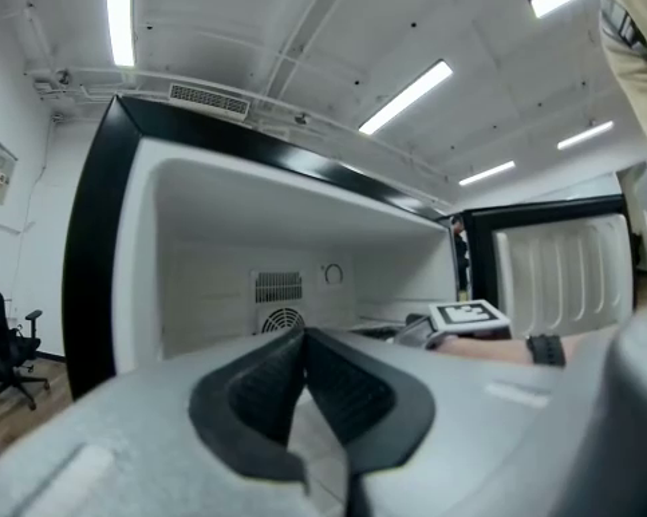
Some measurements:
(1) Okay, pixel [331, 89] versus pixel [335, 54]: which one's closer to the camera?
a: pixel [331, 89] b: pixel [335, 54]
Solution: b
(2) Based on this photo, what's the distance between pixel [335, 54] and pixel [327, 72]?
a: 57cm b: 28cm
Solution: b
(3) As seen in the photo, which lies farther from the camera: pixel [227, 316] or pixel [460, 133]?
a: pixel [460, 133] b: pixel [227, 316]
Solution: a
